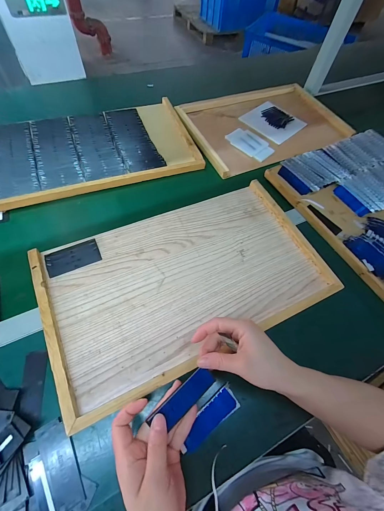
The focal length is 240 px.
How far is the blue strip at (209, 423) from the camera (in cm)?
33.4
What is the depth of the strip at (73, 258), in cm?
44.3
